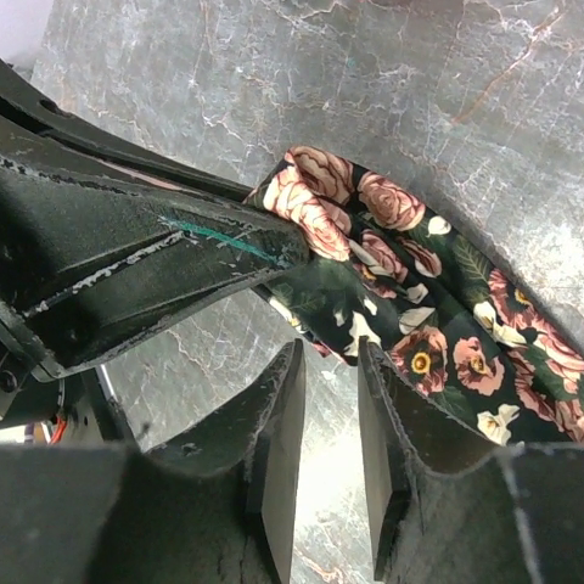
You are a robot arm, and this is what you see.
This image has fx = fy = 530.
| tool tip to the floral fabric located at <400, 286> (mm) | 30 |
